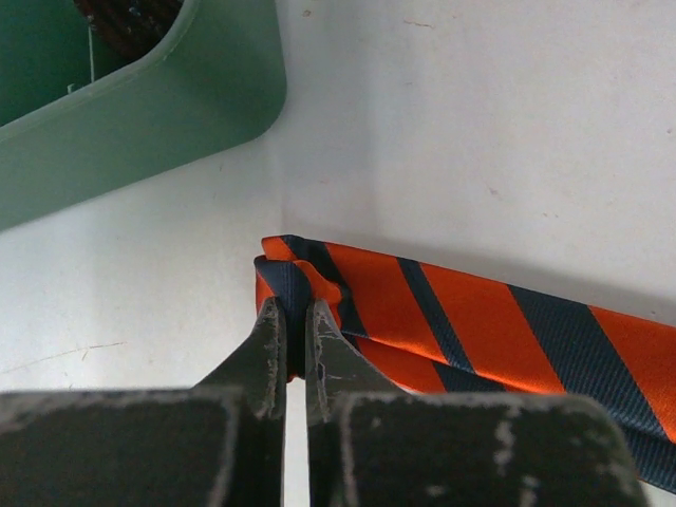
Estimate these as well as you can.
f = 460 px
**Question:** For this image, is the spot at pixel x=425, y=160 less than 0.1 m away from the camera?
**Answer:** No.

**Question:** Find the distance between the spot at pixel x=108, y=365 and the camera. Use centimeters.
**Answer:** Approx. 23.4 cm.

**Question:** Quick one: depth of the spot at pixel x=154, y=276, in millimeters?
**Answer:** Approx. 232 mm.

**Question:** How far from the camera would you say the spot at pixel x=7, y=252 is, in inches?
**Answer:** Approx. 10.9 in.

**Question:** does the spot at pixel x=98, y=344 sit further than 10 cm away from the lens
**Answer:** Yes.

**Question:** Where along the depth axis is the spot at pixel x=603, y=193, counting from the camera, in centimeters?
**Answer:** Approx. 16.8 cm.

